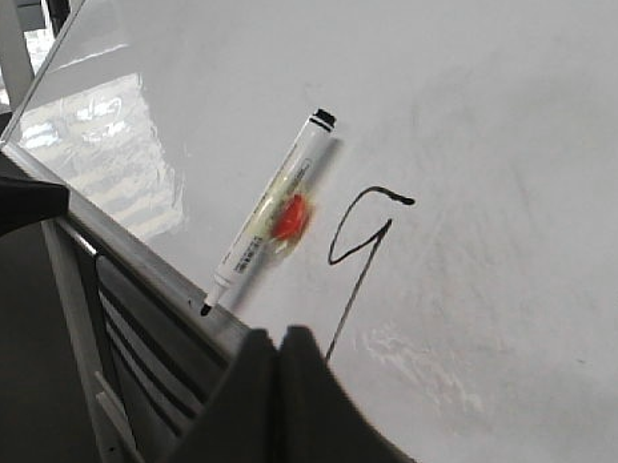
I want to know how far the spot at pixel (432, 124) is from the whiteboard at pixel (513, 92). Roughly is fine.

4 centimeters

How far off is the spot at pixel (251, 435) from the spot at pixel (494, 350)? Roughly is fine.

22 centimeters

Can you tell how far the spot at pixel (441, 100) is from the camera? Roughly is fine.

35 centimeters

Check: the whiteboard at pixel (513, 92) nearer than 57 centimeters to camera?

yes

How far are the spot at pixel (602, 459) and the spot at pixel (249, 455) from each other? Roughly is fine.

20 centimeters

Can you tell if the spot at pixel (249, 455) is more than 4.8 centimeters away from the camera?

yes

